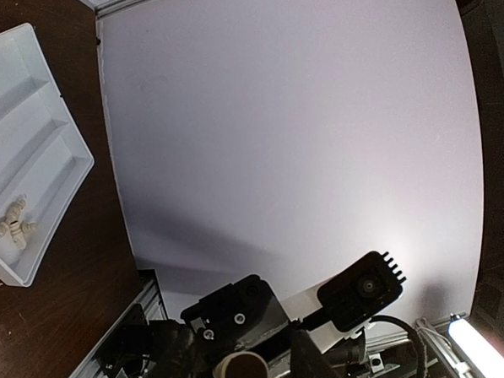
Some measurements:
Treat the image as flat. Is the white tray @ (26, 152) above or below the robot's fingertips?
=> Above.
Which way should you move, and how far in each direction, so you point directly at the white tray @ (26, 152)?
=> Left 12.8 inches; up 0.3 inches.
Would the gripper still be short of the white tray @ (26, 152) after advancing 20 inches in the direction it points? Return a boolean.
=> False
